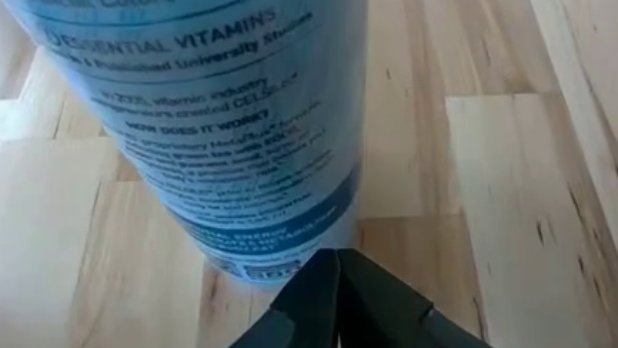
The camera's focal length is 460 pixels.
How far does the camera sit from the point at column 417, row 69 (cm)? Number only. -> 18.9
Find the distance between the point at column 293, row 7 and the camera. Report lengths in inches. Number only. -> 2.5
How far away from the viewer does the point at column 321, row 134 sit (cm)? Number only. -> 8.9
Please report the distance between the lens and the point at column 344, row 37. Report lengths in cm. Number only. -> 7.8
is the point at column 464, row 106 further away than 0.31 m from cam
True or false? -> false
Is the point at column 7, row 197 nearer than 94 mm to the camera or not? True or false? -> false
